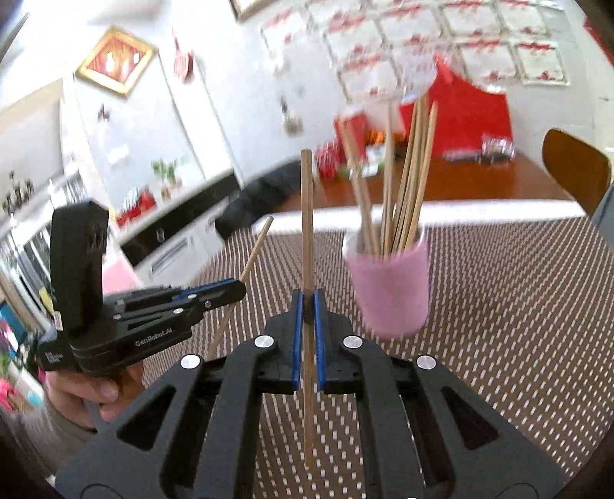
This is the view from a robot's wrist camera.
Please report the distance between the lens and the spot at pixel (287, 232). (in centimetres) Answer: 56.1
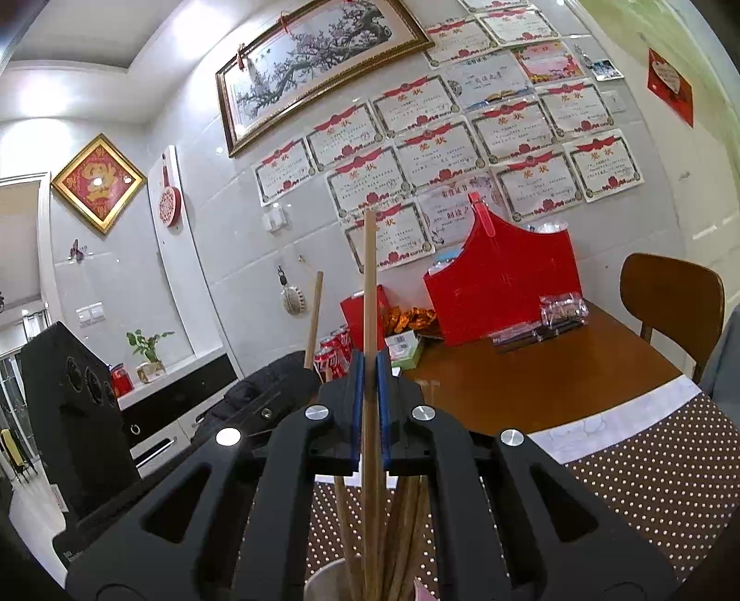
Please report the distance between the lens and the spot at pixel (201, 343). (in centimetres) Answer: 137.3
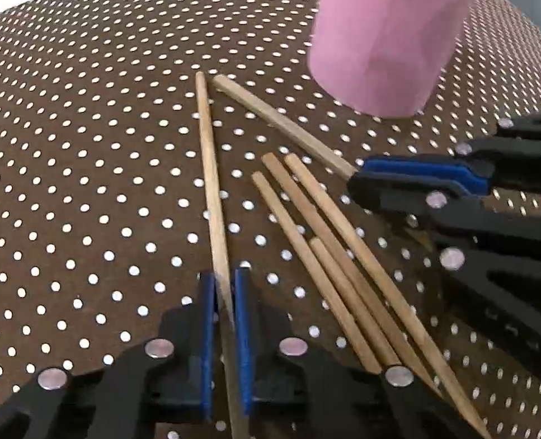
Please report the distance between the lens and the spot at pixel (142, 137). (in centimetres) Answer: 15.2
